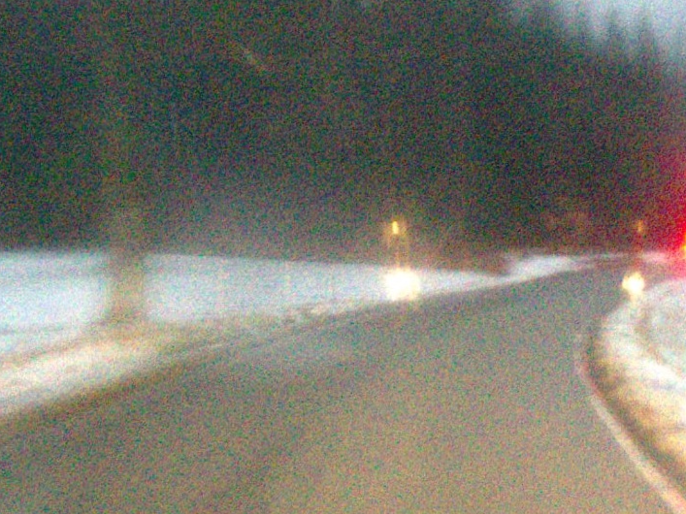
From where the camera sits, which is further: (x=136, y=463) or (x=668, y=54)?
(x=136, y=463)

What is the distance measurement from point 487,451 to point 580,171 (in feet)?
8.57

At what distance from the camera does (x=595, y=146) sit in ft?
33.0

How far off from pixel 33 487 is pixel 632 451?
455 centimetres

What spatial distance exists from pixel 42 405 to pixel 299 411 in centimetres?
324

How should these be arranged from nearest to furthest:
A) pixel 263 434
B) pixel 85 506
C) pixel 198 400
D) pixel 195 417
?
pixel 85 506
pixel 263 434
pixel 195 417
pixel 198 400

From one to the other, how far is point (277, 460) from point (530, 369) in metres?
8.75

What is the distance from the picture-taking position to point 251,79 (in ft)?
102

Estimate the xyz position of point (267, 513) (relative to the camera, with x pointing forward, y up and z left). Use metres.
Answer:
(9.25, -1.43, 0.44)

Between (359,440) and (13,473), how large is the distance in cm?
276

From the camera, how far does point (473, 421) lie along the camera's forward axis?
1427 cm

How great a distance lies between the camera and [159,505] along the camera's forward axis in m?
9.82

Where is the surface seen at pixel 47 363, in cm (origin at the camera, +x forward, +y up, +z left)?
(2249, -143, 416)

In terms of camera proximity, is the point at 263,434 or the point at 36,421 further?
the point at 36,421

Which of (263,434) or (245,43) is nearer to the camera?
(263,434)

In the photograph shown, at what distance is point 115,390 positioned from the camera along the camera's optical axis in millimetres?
18621

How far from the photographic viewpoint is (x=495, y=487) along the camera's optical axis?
1026 cm

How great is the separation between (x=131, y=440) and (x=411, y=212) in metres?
33.1

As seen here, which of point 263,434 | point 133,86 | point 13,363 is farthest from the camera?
point 133,86

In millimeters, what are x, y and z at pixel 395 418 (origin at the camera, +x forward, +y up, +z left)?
(14315, -1403, -486)

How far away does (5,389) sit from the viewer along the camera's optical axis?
19.6m

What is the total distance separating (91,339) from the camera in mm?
25383

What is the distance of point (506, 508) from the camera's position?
9408 millimetres
